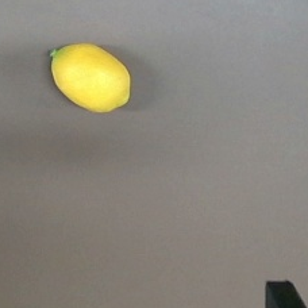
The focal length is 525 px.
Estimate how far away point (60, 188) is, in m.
0.610
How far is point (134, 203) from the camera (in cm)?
61.4
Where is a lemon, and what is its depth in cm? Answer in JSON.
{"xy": [89, 78], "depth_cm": 52.4}
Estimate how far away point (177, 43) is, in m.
0.576
